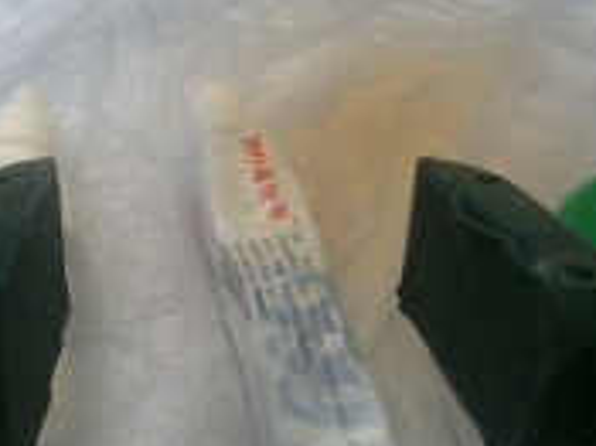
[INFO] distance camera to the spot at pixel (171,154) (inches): 7.1
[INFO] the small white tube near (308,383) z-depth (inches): 5.4
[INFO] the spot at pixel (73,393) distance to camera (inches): 5.6
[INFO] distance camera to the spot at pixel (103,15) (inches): 8.2
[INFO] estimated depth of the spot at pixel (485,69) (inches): 8.1
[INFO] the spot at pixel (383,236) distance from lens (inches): 6.8
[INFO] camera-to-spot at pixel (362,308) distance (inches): 6.4
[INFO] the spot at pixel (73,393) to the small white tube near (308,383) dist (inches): 1.9
